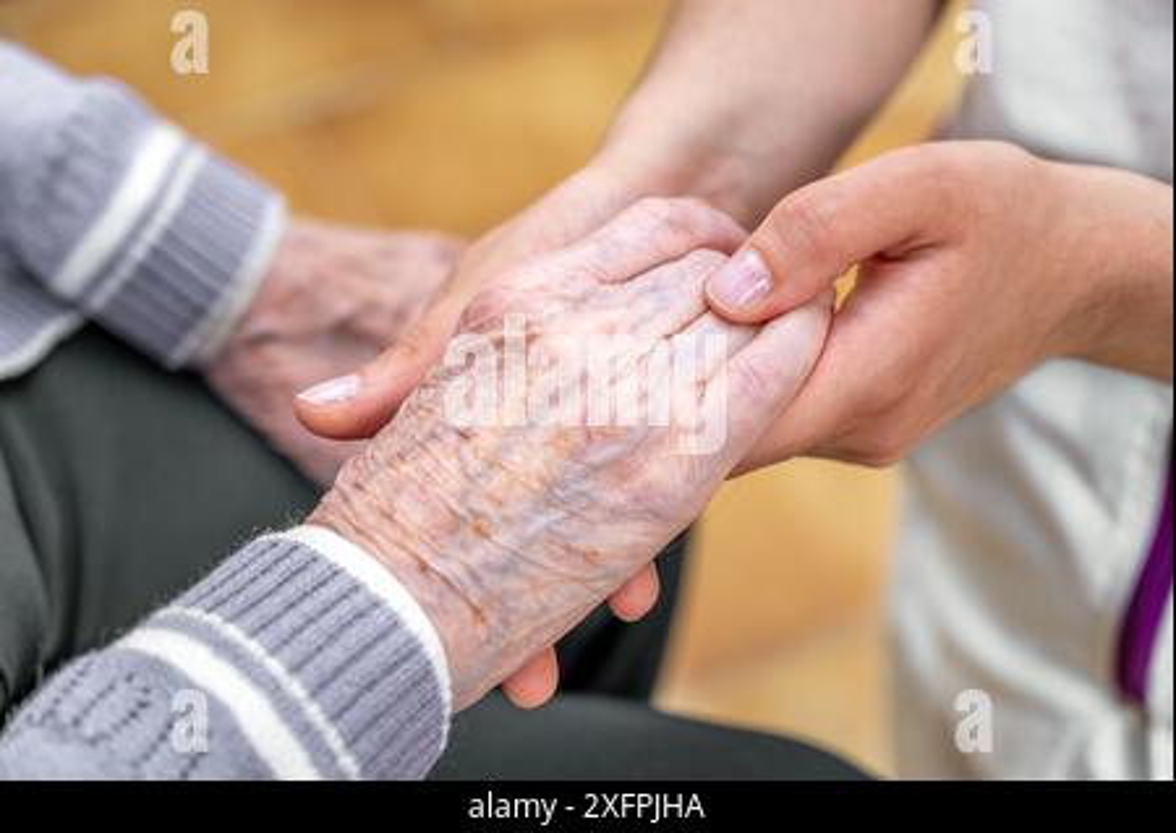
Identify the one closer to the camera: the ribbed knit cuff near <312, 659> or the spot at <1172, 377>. Pretty sure it's the ribbed knit cuff near <312, 659>.
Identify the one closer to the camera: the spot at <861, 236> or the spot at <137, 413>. Pretty sure it's the spot at <861, 236>.
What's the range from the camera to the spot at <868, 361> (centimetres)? Looks like 76.7 centimeters.
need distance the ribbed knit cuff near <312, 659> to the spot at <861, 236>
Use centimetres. 21.3 centimeters or so.
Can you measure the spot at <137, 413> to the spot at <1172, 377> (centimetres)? Roughly 37.9 centimeters in a straight line.
